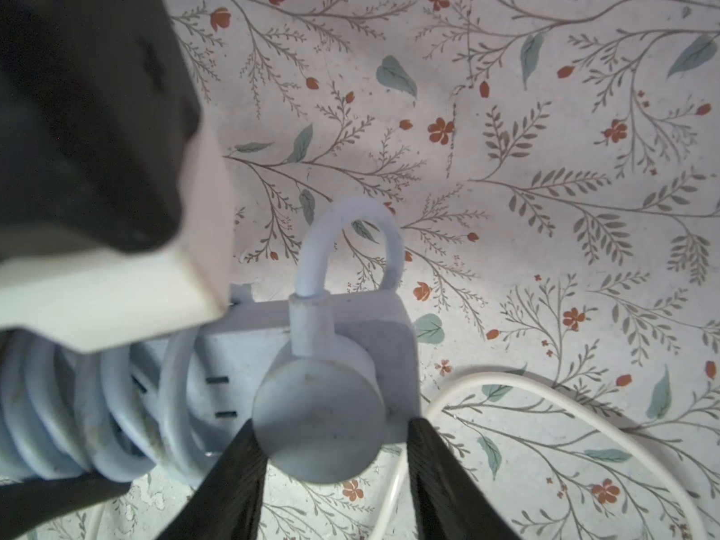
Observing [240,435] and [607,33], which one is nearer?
[240,435]

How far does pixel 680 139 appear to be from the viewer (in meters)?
0.205

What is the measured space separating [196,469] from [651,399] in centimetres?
26.6

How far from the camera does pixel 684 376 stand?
209 mm

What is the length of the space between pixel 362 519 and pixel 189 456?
17.6 centimetres

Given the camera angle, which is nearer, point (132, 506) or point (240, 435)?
point (240, 435)

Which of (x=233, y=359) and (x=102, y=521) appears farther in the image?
(x=102, y=521)

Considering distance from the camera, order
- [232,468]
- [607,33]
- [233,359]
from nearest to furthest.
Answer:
[232,468] < [233,359] < [607,33]

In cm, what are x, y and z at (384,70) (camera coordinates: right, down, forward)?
(1.6, -12.7, 20.5)

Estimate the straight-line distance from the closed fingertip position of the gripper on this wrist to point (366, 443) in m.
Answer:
0.017

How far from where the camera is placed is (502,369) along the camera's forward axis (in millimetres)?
211

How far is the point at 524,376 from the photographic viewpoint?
207mm

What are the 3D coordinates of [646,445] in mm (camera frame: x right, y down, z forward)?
(183, 105, 211)

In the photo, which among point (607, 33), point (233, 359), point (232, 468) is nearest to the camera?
point (232, 468)

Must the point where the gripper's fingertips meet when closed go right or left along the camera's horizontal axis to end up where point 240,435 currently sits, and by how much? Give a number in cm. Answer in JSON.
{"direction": "left", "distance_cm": 2.6}

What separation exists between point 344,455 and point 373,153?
175mm

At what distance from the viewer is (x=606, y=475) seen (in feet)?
0.695

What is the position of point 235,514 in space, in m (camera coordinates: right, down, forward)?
(-0.029, 0.053, 0.068)

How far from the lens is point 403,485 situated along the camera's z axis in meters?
0.214

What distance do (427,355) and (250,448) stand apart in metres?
0.152

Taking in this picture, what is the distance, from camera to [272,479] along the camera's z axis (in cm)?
21.5

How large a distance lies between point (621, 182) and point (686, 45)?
8.7cm

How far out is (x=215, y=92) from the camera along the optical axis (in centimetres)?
20.7

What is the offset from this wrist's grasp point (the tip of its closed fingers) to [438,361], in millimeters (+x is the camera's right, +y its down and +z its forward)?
(59, 9, 116)

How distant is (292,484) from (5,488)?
6.87 inches

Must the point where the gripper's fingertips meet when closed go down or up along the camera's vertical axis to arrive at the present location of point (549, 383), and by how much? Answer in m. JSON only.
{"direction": "down", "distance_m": 0.021}

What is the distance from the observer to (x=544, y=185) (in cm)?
20.7
